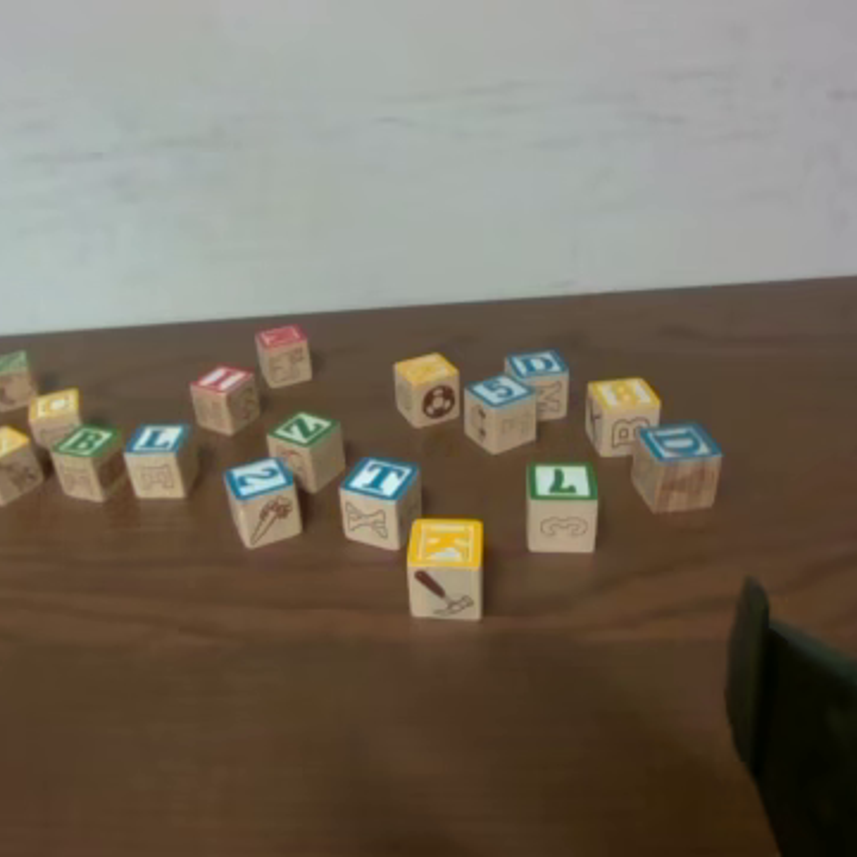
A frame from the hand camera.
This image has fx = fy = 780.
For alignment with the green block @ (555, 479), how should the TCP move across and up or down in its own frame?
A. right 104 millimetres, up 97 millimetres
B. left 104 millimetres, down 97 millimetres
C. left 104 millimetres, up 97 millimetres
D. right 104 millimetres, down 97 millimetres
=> D.
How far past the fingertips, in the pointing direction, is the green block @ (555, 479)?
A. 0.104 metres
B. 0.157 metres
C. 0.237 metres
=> C.
